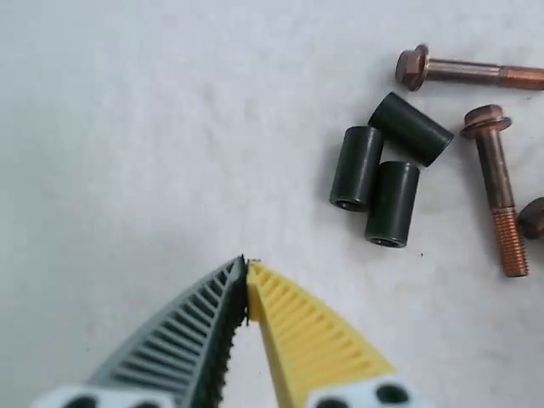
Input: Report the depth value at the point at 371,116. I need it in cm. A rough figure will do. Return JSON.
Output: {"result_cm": 18}
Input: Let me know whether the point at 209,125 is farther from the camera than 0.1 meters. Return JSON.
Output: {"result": true}
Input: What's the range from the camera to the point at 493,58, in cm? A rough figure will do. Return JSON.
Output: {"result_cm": 18}
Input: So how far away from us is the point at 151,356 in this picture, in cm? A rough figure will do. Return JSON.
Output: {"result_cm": 9}
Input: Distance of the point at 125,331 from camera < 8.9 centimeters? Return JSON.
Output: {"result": false}
